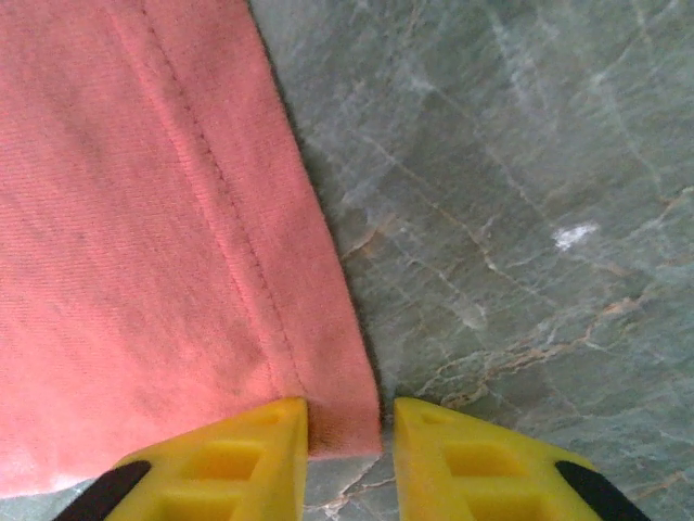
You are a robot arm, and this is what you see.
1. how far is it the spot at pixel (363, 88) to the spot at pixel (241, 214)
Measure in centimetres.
3.0
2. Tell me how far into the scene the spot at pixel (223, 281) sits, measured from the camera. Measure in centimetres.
8.1
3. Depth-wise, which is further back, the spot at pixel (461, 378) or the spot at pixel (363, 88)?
spot at pixel (461, 378)
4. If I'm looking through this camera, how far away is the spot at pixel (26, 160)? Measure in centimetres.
7.5
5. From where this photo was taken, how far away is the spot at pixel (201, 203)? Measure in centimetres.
7.4
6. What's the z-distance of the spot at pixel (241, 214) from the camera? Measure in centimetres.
7.4
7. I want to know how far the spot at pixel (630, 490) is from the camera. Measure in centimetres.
9.3
